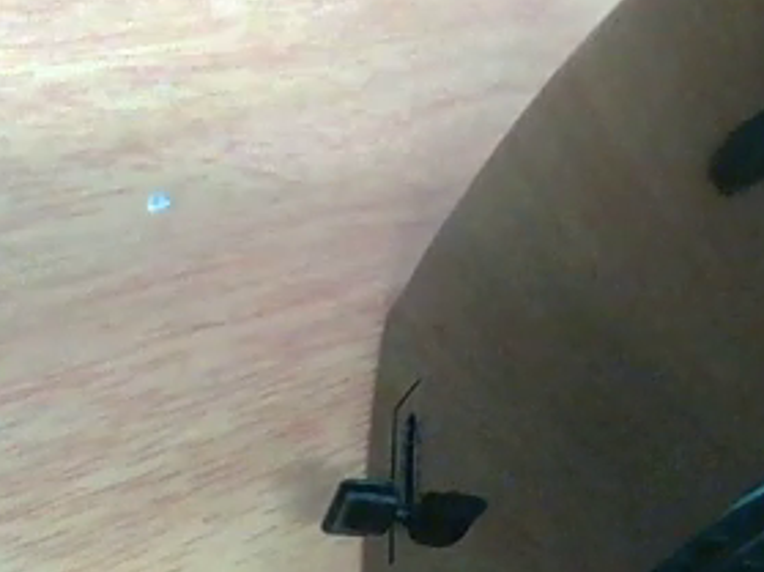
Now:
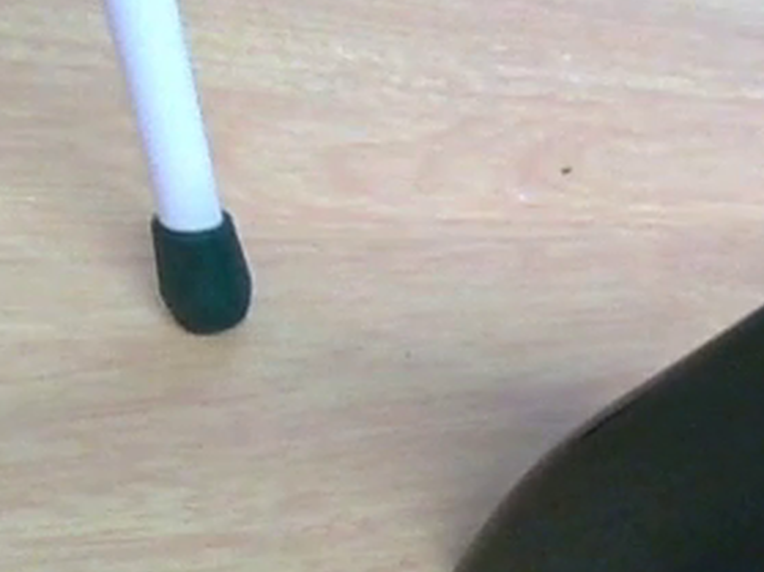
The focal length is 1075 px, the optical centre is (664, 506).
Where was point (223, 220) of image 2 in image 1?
out of view
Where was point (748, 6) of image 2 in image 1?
out of view
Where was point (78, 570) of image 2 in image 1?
out of view
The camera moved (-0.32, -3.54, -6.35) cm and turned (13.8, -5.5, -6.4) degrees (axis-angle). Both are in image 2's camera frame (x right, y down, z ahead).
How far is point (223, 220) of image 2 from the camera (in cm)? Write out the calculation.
Match in image 1: out of view, so can't triangulate
Depth: about 23.9 cm
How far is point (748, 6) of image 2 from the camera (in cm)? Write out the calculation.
Match in image 1: out of view, so can't triangulate
Depth: about 46.0 cm
